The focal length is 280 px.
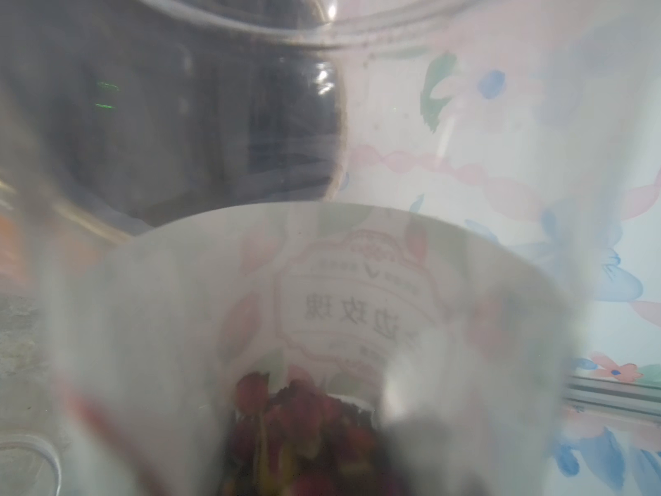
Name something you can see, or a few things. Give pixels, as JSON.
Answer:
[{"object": "tea", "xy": [302, 430]}]

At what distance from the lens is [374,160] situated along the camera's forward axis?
418mm

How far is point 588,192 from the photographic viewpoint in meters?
0.335

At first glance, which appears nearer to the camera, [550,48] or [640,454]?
[550,48]

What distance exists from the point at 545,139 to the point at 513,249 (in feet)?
0.474

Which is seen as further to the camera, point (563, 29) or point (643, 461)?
point (643, 461)

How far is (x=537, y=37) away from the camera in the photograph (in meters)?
0.279

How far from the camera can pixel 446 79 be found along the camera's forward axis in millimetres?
330

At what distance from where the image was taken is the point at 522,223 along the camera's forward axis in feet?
1.273

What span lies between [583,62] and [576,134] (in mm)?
64

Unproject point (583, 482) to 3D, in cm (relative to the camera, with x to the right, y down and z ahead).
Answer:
(38.2, 33.1, 44.7)

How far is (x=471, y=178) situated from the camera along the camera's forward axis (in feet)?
1.264

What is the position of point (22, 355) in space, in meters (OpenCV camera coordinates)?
(-0.281, 0.092, 0.235)

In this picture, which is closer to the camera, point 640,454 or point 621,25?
point 621,25

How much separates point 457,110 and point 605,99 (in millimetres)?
129

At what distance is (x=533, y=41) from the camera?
28.2 cm

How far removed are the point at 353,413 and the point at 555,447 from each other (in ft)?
1.974

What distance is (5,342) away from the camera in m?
0.228
